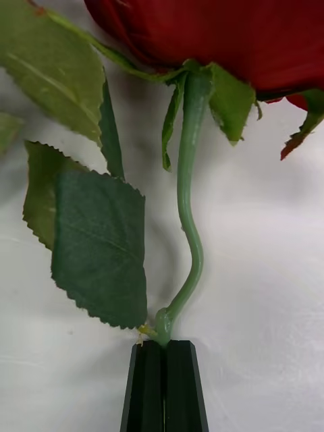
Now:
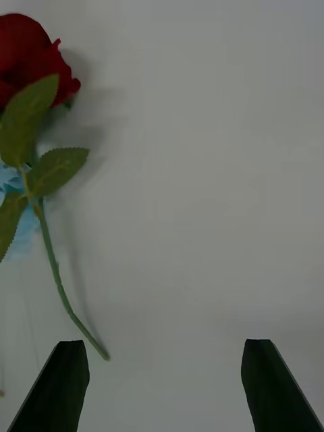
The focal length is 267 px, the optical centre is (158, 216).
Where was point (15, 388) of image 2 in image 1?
out of view
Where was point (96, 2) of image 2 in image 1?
out of view
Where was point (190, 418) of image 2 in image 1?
out of view
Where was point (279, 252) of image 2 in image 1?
out of view
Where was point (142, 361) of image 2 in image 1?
out of view
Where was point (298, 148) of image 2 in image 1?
out of view
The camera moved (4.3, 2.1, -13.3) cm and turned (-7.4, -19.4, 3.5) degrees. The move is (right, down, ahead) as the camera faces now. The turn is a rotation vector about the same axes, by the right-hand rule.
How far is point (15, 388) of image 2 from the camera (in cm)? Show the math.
Match in image 1: out of view, so can't triangulate
Depth by eye ≈ 31.1 cm
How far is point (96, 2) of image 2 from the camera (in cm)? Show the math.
Match in image 1: out of view, so can't triangulate
Depth by eye ≈ 20.9 cm
